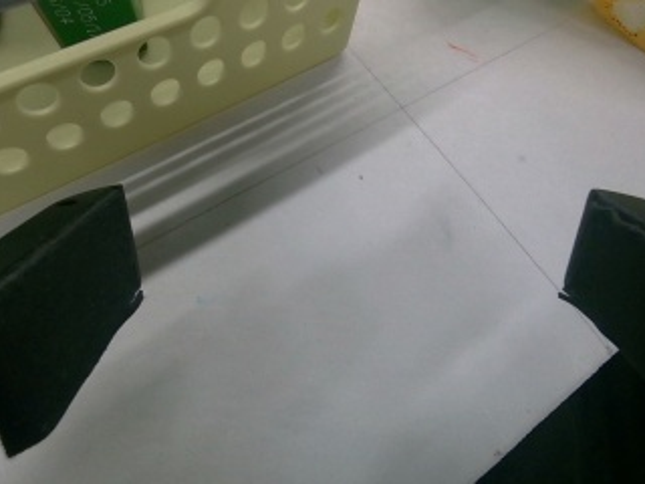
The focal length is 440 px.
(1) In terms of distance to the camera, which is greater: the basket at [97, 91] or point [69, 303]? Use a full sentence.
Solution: In this photo, of the basket at [97, 91] and point [69, 303], the more distant one is the basket at [97, 91].
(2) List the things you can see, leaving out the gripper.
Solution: There is a pale yellow plastic basket, a green item with pale printing inside it, part of a yellow-orange object, and a whitish surface with thin lines.
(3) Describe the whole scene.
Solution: Two dark gripper fingers reach in from the left and right over a whitish surface crossed by thin lines. A pale yellow basket with a green item inside sits at the upper left, casting striped shadows. Part of a yellow-orange object shows in the top right corner, and the gripper is holding nothing.
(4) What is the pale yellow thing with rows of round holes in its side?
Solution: A plastic basket
